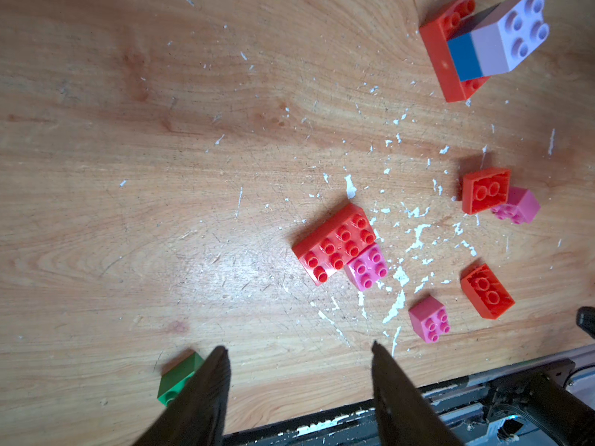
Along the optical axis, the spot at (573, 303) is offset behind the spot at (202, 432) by 31.3 centimetres.
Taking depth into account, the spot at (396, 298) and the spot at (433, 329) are 4.5 centimetres apart.
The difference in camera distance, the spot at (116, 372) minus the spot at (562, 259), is -15.4 centimetres.
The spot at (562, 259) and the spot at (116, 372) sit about 52.7 centimetres from each other.
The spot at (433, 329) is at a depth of 25.9 centimetres.
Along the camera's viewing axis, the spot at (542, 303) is 35.8 centimetres out.
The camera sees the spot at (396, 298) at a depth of 26.4 centimetres.
